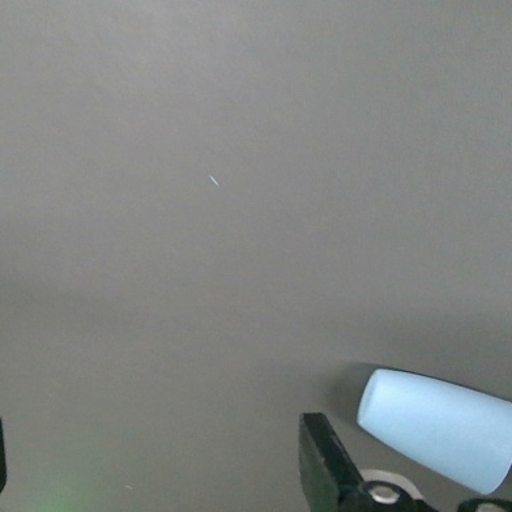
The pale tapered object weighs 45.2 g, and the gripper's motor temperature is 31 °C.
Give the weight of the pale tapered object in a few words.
45.2 g
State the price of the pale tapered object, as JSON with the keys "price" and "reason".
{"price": null, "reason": "The photo doesn't show what it costs, so I can't tell."}
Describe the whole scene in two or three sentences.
A plain grey surface fills most of the view, with a smooth, pale blue-white tapered object lying on its side at the lower right. Dark gripper parts with a metal screw or bolt show along the bottom edge, and a faint green glow is visible at the lower left.
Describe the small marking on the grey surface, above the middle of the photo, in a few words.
A short, thin, pale slanted line
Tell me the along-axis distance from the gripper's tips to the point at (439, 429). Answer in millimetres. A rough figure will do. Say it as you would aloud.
two hundred twenty-one millimetres
